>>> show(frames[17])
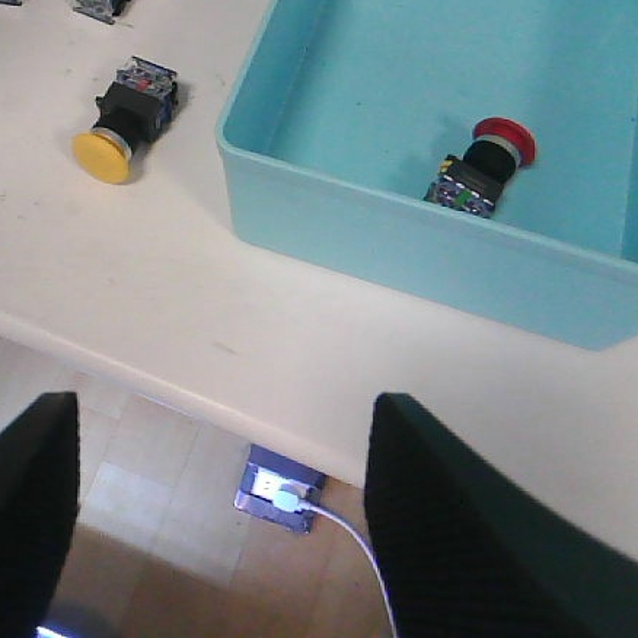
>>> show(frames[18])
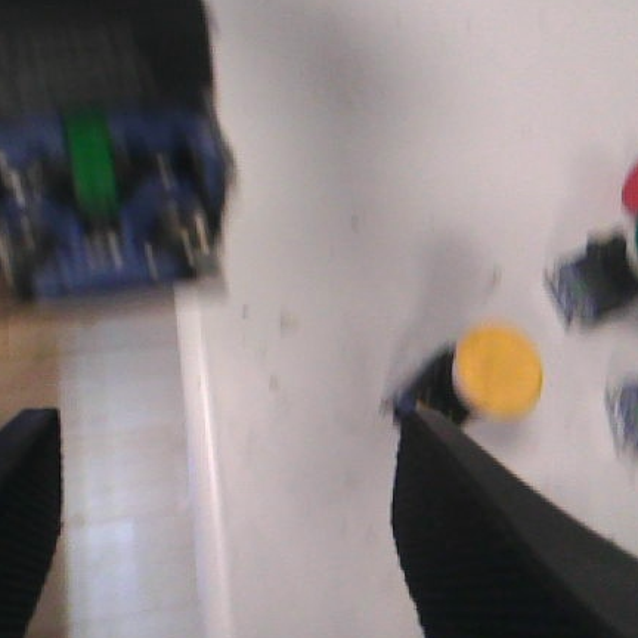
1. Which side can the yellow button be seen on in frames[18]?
Right.
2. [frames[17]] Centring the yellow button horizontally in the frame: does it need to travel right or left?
Right.
